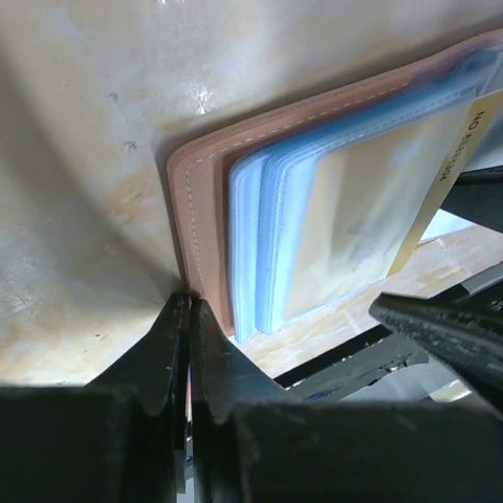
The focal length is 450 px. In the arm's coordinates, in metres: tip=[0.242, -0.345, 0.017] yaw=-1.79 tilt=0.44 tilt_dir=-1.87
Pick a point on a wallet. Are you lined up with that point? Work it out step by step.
Wallet: pixel (203, 159)
Going straight down, the gripper lands at: (183, 301)
Offset right in the image: about 0.002 m
Offset up in the image: about 0.066 m
Image right, in the arm's axes = (cos(yaw), sin(yaw)) = (cos(-1.79), sin(-1.79)) = (-0.217, -0.976)
Image up, in the arm's axes = (-sin(yaw), cos(yaw)) = (0.976, -0.217)
Move = offset right * image right + offset up * image up = 0.002 * (-0.217, -0.976) + 0.066 * (0.976, -0.217) = (0.064, -0.016) m
New position = tip + move = (0.242, -0.345) + (0.064, -0.016) = (0.306, -0.361) m
Distance to move = sqrt(0.064^2 + (-0.016)^2) = 0.066 m
Lined up (within 0.02 m)? 0.066 >= 0.02, so no
